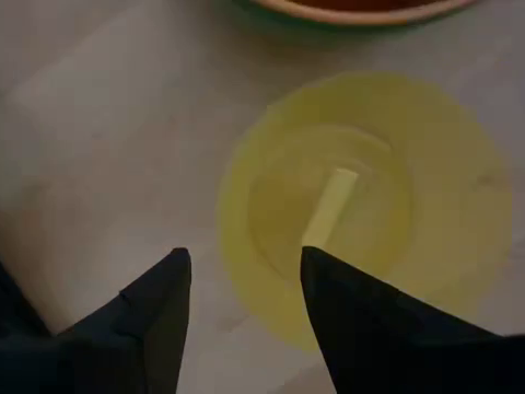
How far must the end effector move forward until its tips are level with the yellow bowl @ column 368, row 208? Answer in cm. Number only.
7.9
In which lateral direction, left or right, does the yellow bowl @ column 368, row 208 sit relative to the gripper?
right
